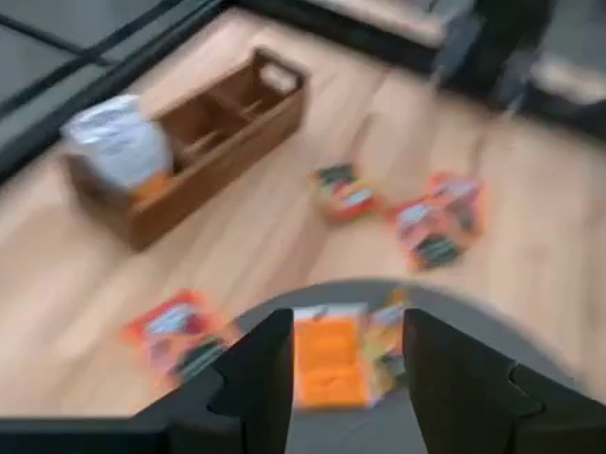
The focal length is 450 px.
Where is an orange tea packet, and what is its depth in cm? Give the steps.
Pixel: (181, 334)
Opposite edges: (146, 361), (212, 311)
Apparent size = √((212 − 146)² + (361 − 311)²) = 83 px
Real size ≈ 5.9 cm
Depth = focal length × real size / apparent size = 450 × 5.9 / 83 = 32.0 cm
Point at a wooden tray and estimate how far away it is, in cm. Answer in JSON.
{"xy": [227, 124], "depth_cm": 45.1}
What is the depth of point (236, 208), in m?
0.423
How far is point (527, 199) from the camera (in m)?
0.503
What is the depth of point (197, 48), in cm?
56.8
